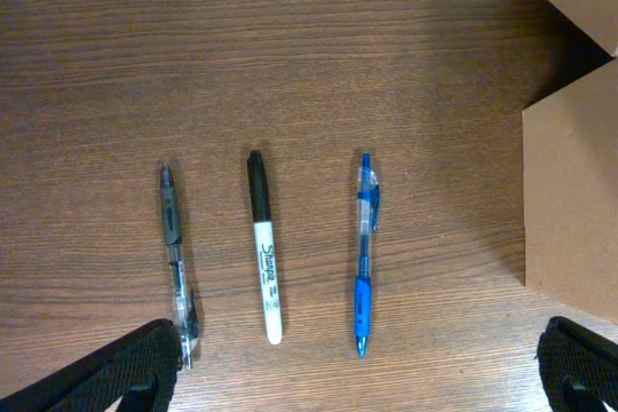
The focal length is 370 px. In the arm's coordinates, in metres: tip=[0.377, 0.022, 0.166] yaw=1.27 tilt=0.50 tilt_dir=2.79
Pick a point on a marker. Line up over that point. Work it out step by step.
Marker: at (256, 172)
Where the gripper would land: (357, 263)
Gap right in the picture ≈ -0.071 m
Gap up in the picture ≈ 0.064 m
Picture right, in the arm's axes = (cos(yaw), sin(yaw)) = (cos(1.27), sin(1.27)) = (0.296, 0.955)
Picture up, in the arm's axes = (-sin(yaw), cos(yaw)) = (-0.955, 0.296)
Move = gap right × picture right + gap up × picture up = -0.071 × (0.296, 0.955) + 0.064 × (-0.955, 0.296) = (-0.082, -0.049) m
Goal = tip + move = (0.377, 0.022) + (-0.082, -0.049) = (0.295, -0.027) m
Length of the move = √((-0.082)² + (-0.049)²) = 0.096 m
Already lined up (within 0.02 m)? 0.096 ≥ 0.02, so no
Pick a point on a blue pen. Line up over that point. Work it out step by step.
Blue pen: at (369, 188)
Where the gripper would land: (357, 263)
Gap right in the picture ≈ 0.007 m
Gap up in the picture ≈ 0.054 m
Picture right, in the arm's axes = (cos(yaw), sin(yaw)) = (cos(1.27), sin(1.27)) = (0.296, 0.955)
Picture up, in the arm's axes = (-sin(yaw), cos(yaw)) = (-0.955, 0.296)
Move = gap right × picture right + gap up × picture up = 0.007 × (0.296, 0.955) + 0.054 × (-0.955, 0.296) = (-0.049, 0.023) m
Goal = tip + move = (0.377, 0.022) + (-0.049, 0.023) = (0.328, 0.045) m
Length of the move = √((-0.049)² + 0.023²) = 0.054 m
Already lined up (within 0.02 m)? 0.054 ≥ 0.02, so no
